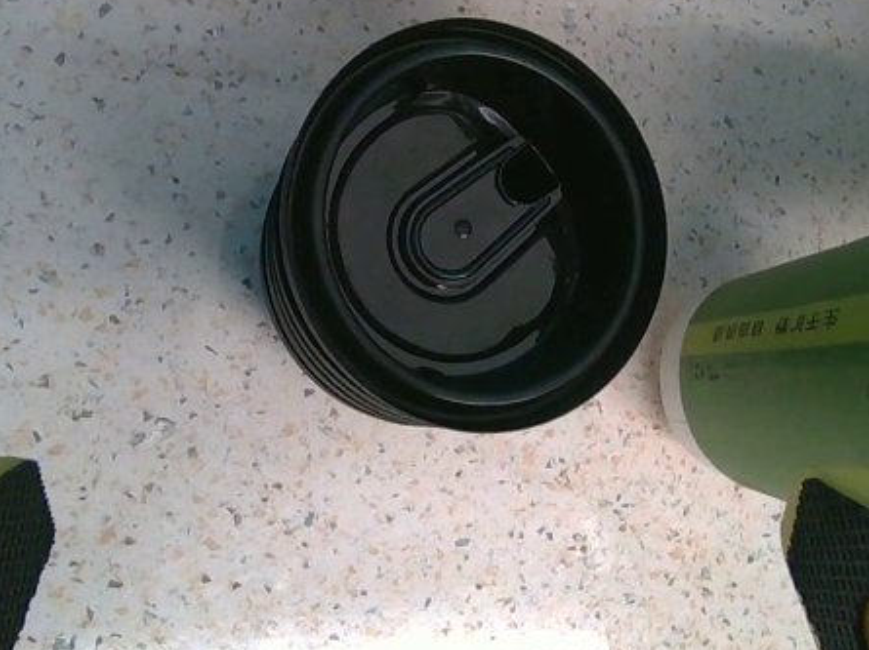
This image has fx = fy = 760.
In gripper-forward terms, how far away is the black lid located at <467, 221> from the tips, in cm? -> I'd say 9.3 centimeters.
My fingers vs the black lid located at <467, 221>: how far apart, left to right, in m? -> Around 0.013 meters to the right.
